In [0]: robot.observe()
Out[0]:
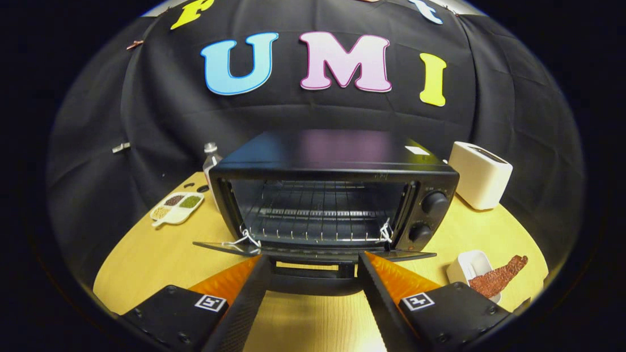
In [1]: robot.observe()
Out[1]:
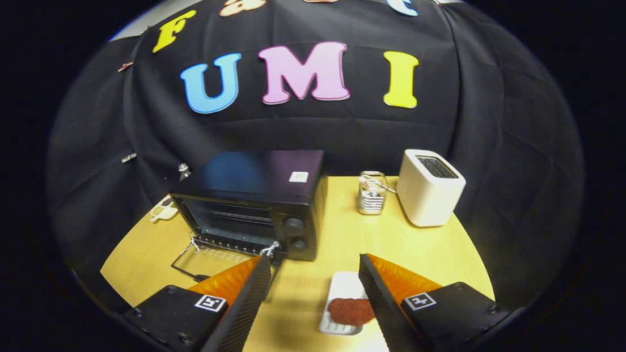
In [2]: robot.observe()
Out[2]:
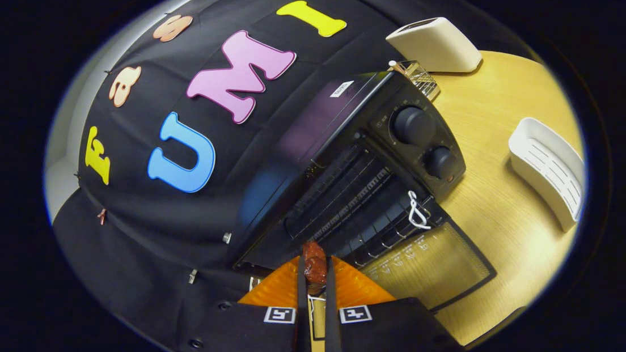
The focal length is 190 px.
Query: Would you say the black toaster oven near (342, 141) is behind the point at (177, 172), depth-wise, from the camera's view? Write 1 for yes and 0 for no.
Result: 0
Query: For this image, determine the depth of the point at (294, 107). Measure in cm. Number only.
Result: 62.9
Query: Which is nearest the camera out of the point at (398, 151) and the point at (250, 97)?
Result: point at (398, 151)
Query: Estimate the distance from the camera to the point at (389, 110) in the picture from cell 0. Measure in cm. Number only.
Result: 69.1
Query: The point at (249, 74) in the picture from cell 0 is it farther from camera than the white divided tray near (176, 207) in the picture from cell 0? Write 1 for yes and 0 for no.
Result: 1
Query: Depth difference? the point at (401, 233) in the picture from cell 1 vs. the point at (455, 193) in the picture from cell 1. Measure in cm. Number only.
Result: 6.3
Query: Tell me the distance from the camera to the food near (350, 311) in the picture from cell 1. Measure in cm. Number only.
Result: 20.7
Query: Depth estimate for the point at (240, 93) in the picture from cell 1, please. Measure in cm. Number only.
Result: 68.2
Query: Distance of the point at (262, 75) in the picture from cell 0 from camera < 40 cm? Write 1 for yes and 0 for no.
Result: 0
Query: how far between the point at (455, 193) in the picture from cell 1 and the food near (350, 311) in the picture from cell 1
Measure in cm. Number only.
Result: 36.9
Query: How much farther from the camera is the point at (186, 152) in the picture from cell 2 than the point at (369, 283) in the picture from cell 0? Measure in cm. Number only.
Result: 52.0
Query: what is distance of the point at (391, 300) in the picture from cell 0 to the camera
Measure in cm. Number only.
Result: 6.9
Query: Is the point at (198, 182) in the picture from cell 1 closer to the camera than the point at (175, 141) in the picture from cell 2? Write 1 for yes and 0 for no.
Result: 1
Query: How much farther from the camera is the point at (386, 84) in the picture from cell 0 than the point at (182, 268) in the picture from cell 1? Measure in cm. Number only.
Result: 33.3
